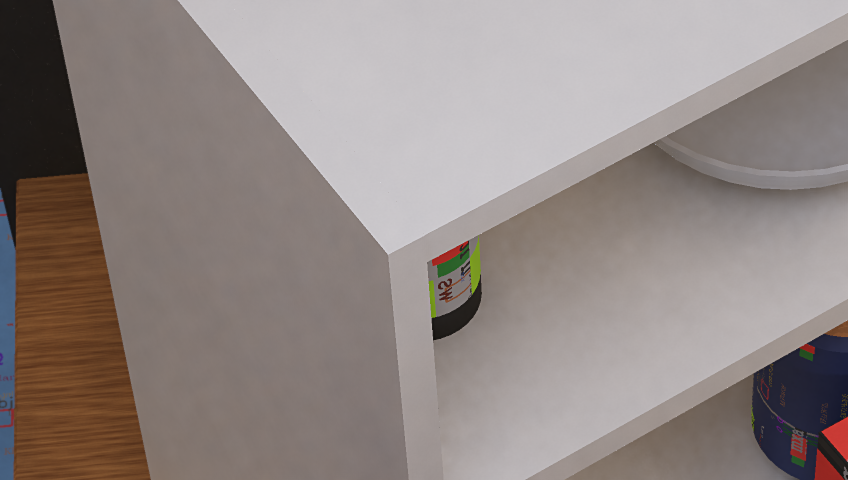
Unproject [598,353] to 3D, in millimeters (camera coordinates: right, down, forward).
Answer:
(70, 46, 1249)

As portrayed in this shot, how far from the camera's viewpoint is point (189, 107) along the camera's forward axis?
1.191 m

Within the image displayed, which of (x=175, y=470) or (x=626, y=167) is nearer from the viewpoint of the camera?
(x=626, y=167)

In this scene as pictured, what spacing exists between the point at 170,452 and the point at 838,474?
350mm

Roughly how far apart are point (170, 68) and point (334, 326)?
0.122 metres

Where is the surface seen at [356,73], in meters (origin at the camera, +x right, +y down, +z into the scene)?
(-0.024, -0.060, 1.112)

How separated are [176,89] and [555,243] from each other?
18.4 cm

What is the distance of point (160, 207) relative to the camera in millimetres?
1301

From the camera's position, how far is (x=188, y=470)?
1.486 metres

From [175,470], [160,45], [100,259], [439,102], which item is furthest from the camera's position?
[100,259]

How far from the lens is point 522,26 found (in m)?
1.123

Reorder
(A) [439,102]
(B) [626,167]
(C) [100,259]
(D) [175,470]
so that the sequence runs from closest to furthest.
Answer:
(A) [439,102] → (B) [626,167] → (D) [175,470] → (C) [100,259]

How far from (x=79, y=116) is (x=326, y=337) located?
23.1 cm

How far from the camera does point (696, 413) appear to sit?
1.445 m

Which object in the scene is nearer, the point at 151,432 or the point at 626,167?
the point at 626,167

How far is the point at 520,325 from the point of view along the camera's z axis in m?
1.260

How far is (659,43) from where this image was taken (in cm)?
111.4

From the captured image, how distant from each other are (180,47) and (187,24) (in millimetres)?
24

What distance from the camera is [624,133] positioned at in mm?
1091

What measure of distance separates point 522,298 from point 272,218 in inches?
5.81

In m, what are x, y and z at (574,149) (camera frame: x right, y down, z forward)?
(0.053, -0.032, 1.085)

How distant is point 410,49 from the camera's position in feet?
3.670

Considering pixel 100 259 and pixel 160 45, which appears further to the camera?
pixel 100 259
